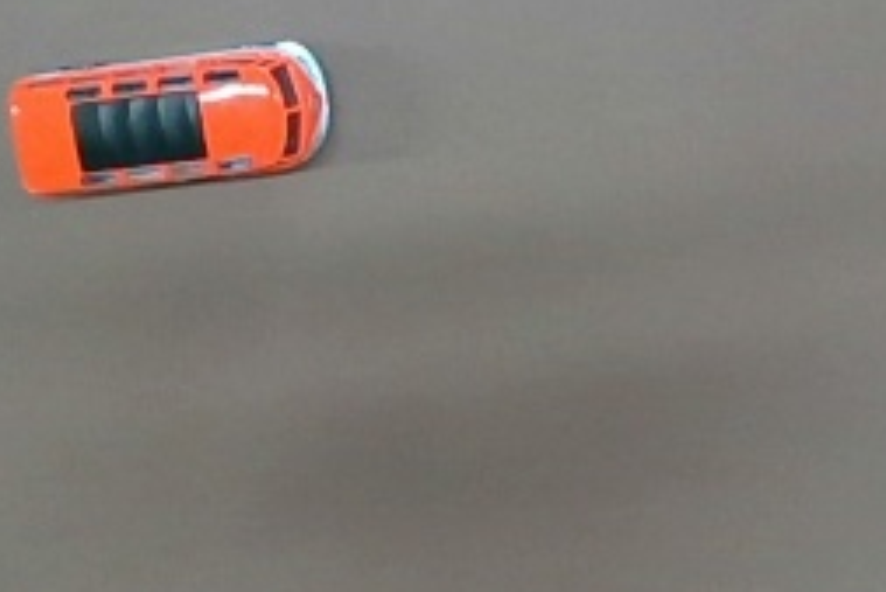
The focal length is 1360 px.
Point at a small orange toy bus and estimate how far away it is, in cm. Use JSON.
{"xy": [106, 127], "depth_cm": 53.4}
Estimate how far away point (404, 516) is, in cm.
62.1
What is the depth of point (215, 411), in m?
0.612
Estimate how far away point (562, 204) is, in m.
0.594
